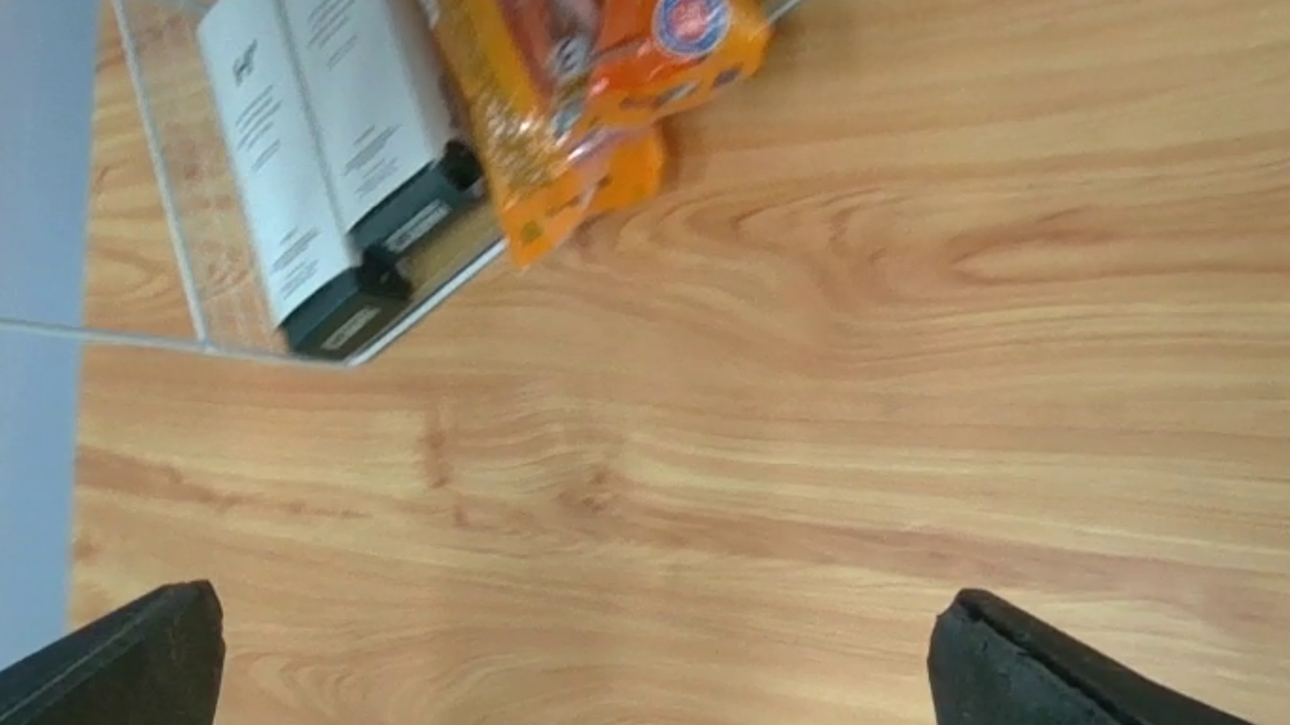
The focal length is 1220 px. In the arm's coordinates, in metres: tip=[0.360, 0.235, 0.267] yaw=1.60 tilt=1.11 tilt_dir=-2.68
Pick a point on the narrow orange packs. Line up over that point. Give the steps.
Narrow orange packs: pixel (598, 27)
Where the gripper would land: (1166, 579)
Gap right in the picture ≈ -0.178 m
Gap up in the picture ≈ 0.202 m
Picture right, in the arm's axes = (cos(yaw), sin(yaw)) = (cos(1.60), sin(1.60)) = (-0.029, 1.000)
Picture up, in the arm's axes = (-sin(yaw), cos(yaw)) = (-1.000, -0.029)
Move = gap right × picture right + gap up × picture up = -0.178 × (-0.029, 1.000) + 0.202 × (-1.000, -0.029) = (-0.197, -0.184) m
New position = tip + move = (0.360, 0.235) + (-0.197, -0.184) = (0.163, 0.051) m
Length of the move = √((-0.197)² + (-0.184)²) = 0.270 m
Lined up to begin with (within 0.02 m)? 0.270 ≥ 0.02, so no
